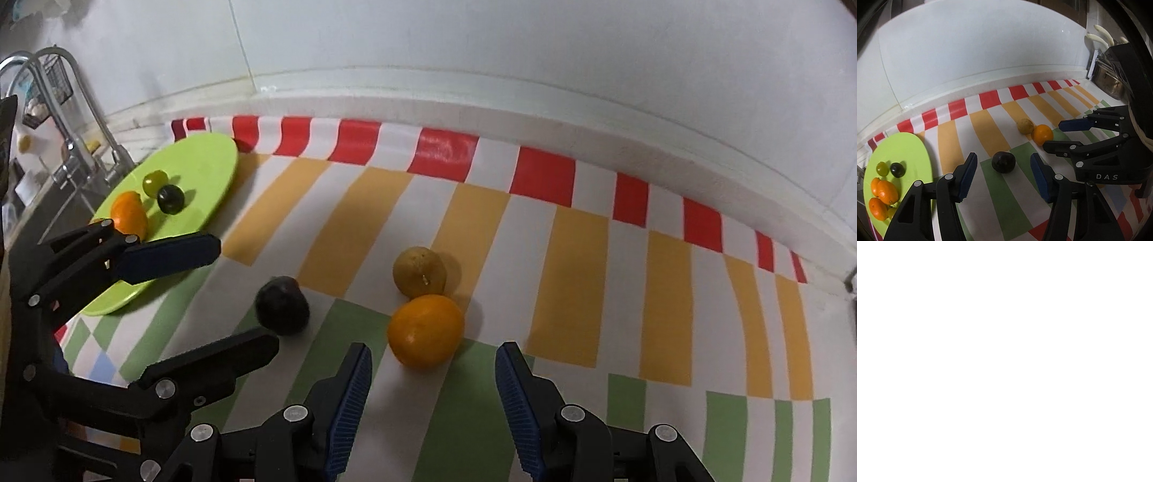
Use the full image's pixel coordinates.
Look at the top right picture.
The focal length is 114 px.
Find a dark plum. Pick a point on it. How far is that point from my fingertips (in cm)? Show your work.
Where the fingertips would meet: at (1003, 155), depth: about 13.1 cm
Dark plum: at (1003, 162), depth: about 13.1 cm
Forward = object depth - fingertip depth = 13.1 - 13.1 = 0.0 cm
Right of the fingertips: about 0.0 cm
Down from the fingertips: about 0.9 cm
Distance = sqrt(forward^2 + right^2 + down^2) = sqrt(0.0^2 + 0.0^2 + 0.9^2) = 0.9 cm
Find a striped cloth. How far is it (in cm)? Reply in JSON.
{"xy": [986, 129], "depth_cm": 19.5}
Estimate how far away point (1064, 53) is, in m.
0.29
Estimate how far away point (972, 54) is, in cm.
18.8
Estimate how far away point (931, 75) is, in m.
0.17
